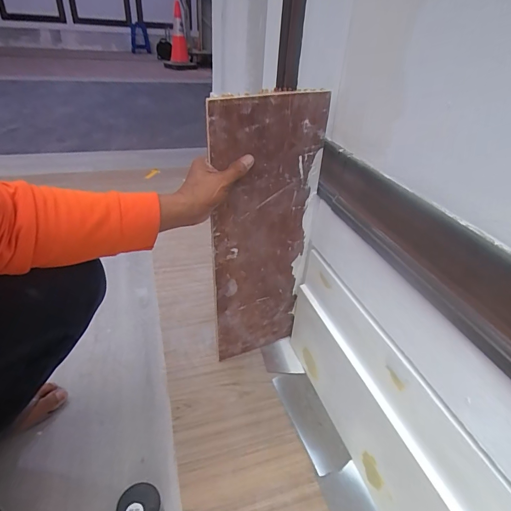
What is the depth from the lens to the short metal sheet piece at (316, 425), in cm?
69.4
